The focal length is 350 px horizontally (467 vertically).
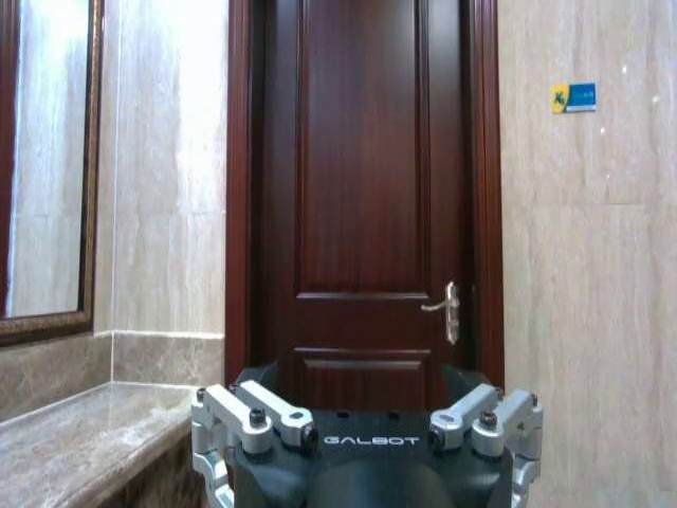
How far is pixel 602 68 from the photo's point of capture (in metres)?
0.997

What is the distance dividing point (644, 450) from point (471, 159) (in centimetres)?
76.1

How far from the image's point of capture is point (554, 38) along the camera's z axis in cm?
101.3

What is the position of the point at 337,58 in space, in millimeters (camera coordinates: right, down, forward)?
(-32, -502, 1154)

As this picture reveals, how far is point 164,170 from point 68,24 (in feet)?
1.603

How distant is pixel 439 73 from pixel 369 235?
463 millimetres

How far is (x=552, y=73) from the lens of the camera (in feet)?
3.303

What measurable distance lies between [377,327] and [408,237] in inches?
9.45

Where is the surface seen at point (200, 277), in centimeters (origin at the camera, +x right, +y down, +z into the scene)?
(-45.5, 5.1, 104.7)

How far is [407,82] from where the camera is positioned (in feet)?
3.716

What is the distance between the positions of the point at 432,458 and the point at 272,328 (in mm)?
1038

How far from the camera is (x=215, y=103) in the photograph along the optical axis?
1093mm

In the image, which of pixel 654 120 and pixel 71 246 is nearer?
pixel 654 120

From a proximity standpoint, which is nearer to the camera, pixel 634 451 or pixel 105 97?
pixel 634 451

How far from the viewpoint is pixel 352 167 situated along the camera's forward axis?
44.48 inches

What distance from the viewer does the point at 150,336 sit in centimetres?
102.8

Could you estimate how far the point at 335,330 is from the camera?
1.099 m

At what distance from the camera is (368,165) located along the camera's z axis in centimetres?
112.7

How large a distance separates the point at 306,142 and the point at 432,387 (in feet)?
2.379

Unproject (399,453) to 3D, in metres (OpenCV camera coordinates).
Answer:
(0.018, 0.052, 0.118)

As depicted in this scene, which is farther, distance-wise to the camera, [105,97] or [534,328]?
[105,97]
